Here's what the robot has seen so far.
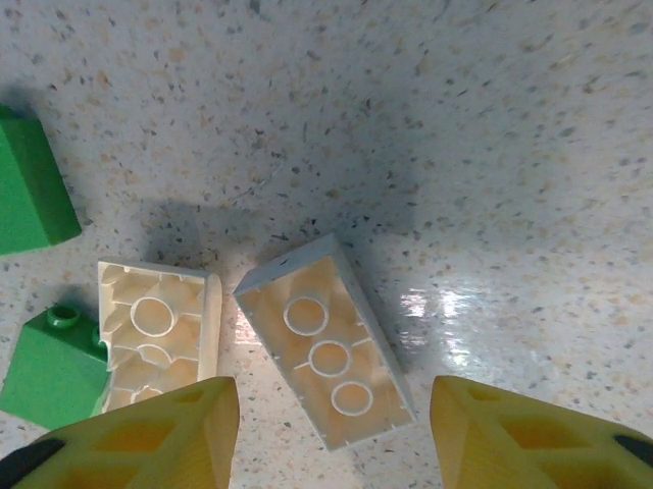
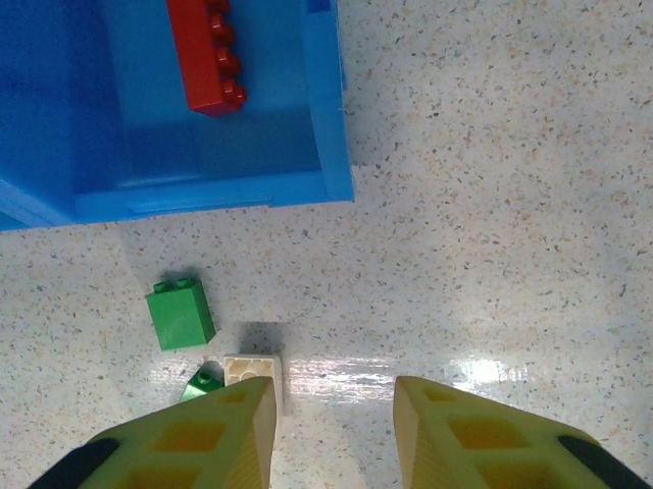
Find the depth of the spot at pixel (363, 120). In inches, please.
Close to 9.1 in.
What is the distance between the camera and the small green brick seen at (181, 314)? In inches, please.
Maybe 9.7 in.
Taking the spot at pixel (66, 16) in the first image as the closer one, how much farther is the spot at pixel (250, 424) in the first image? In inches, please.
by 1.6 in
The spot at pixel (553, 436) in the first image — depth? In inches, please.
Looks like 2.7 in.
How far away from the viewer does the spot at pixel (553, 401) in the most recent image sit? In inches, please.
Roughly 9.9 in from the viewpoint.
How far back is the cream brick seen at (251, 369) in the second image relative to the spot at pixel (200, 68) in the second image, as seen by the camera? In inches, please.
Approximately 1.7 in.
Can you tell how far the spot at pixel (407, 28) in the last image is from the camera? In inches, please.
The camera is 8.6 in from the spot at pixel (407, 28) in the last image.
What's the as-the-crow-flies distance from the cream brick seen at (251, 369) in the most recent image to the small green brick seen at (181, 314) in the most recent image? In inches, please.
roughly 2.2 in
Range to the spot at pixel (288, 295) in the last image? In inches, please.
10.0 in from the camera.
